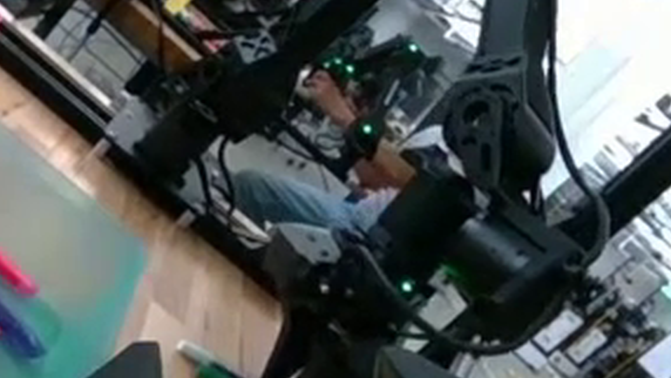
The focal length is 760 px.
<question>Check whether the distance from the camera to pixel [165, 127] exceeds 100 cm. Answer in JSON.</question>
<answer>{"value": false}</answer>
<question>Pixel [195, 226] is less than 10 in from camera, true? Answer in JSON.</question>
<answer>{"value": false}</answer>
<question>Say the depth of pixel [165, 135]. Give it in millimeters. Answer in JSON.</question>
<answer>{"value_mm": 729}</answer>
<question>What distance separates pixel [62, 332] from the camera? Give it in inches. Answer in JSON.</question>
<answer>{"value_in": 16.6}</answer>
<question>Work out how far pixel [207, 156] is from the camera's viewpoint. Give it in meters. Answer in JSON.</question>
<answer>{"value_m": 0.789}</answer>
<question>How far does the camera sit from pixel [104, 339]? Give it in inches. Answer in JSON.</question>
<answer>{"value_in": 13.9}</answer>
